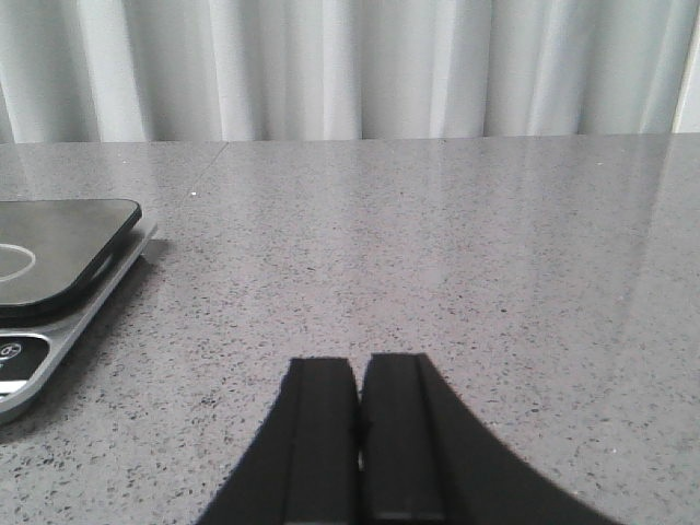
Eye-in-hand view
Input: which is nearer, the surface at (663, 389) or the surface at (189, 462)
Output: the surface at (189, 462)
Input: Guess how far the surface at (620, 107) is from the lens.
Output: 70.7 cm
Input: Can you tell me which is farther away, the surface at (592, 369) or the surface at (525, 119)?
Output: the surface at (525, 119)
